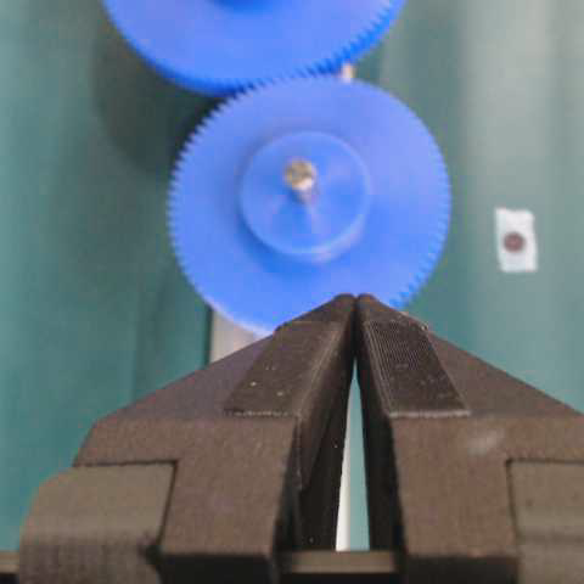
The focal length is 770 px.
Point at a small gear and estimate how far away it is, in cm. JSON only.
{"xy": [312, 197], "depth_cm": 32.1}
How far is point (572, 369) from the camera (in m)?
0.366
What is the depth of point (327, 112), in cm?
35.0
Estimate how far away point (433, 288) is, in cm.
38.0
